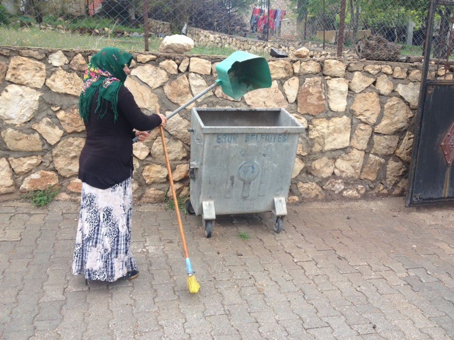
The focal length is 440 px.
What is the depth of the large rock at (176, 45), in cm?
488.3
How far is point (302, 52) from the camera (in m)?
5.211
